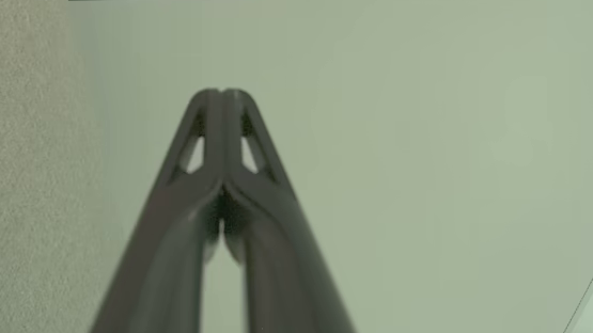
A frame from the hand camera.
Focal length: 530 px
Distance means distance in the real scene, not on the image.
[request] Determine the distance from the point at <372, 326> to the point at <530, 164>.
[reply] 505 mm
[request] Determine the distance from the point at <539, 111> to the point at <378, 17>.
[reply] 313 mm
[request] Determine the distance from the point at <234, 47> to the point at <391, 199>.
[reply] 415 mm
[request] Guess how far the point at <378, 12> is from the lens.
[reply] 747 mm
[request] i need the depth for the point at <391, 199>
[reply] 995 mm
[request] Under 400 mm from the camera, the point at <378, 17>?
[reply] no
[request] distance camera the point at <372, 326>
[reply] 1243 mm
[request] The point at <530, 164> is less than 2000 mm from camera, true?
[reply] yes
